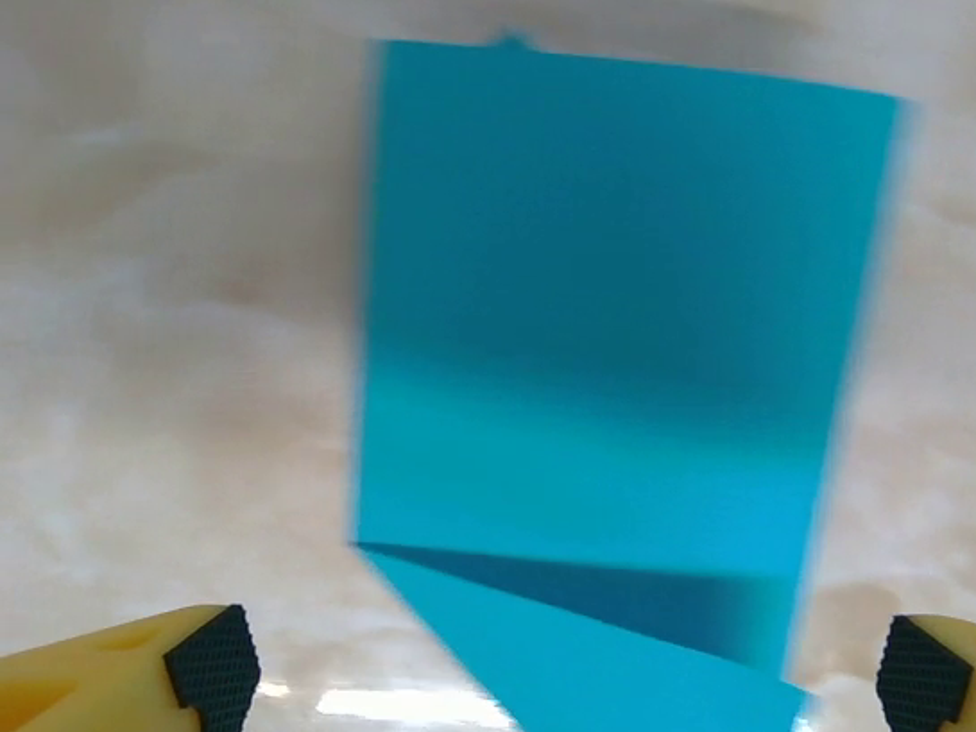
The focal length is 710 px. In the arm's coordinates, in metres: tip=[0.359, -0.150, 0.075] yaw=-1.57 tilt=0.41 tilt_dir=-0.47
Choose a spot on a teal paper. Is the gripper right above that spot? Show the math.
Teal paper: at (618, 249)
Where the gripper would land: (511, 518)
Offset right in the image ≈ 0.023 m
Offset up in the image ≈ 0.059 m
Image right, in the arm's axes = (cos(yaw), sin(yaw)) = (cos(-1.57), sin(-1.57)) = (0.001, -1.000)
Image up, in the arm's axes = (-sin(yaw), cos(yaw)) = (1.000, 0.001)
Move = offset right × image right + offset up × image up = 0.023 × (0.001, -1.000) + 0.059 × (1.000, 0.001) = (0.059, -0.023) m
New position = tip + move = (0.359, -0.150) + (0.059, -0.023) = (0.418, -0.173) m
Length of the move = √(0.059² + (-0.023)²) = 0.063 m
Lined up (within 0.02 m)? 0.063 ≥ 0.02, so no
